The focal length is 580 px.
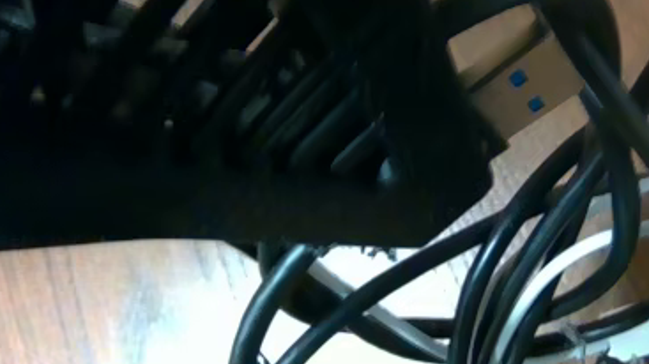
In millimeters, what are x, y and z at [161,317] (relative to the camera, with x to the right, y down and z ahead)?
(-70, 60, 262)

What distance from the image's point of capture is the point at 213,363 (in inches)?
9.66

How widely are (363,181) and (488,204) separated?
0.138 meters

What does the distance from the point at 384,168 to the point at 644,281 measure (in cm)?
13.8

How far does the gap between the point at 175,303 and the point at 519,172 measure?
0.520 feet

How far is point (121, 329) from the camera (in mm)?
275

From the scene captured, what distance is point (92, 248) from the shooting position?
28.8 centimetres

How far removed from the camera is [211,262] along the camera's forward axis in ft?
0.821

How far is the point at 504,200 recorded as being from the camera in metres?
0.185

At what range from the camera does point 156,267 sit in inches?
10.48

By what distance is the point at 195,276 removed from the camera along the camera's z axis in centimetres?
25.4

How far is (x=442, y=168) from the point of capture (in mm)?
61

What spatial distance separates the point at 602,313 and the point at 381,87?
5.79 inches

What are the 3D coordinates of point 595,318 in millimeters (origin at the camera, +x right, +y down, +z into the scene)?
(84, 42, 165)

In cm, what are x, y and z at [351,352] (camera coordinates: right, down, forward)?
(1.0, 6.4, 21.2)

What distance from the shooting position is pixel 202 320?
0.250 meters
